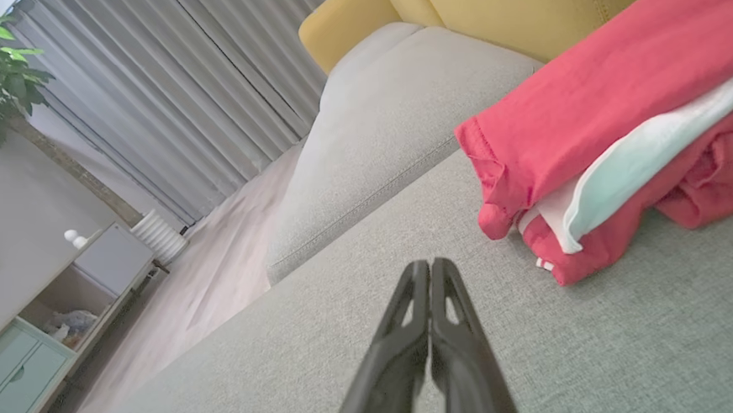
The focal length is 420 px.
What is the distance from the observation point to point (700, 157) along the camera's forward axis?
152 mm

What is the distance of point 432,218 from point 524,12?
0.50 metres

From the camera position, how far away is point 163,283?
9.596ft

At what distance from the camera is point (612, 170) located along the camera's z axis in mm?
159

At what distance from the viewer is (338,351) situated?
0.863 feet

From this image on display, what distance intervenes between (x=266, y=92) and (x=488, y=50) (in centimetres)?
315.1

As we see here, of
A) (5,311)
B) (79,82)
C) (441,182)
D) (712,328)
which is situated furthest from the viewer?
(79,82)

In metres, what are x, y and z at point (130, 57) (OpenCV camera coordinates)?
(-1.788, -1.133, 3.510)

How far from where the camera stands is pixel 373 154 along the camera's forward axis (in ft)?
2.14

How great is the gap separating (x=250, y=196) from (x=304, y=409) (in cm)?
311.5

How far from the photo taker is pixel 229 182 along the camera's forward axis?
3.92 m

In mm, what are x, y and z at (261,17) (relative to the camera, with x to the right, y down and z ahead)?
(-786, -1436, 3404)

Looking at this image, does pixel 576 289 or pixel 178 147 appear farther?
pixel 178 147

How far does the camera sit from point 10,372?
190.2 centimetres

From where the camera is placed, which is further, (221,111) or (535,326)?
(221,111)

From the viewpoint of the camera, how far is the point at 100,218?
329.9 cm

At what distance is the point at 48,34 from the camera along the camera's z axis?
135.41 inches

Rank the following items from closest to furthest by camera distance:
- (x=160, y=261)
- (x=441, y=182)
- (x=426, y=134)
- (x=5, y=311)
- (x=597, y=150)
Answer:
(x=597, y=150) < (x=441, y=182) < (x=426, y=134) < (x=5, y=311) < (x=160, y=261)

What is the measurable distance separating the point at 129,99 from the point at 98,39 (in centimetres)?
45.6

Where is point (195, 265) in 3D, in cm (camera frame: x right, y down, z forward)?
(-105.0, 37.2, 271.7)

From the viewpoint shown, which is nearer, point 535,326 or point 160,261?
point 535,326

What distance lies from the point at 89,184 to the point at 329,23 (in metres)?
2.04

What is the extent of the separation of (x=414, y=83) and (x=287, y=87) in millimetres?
3003
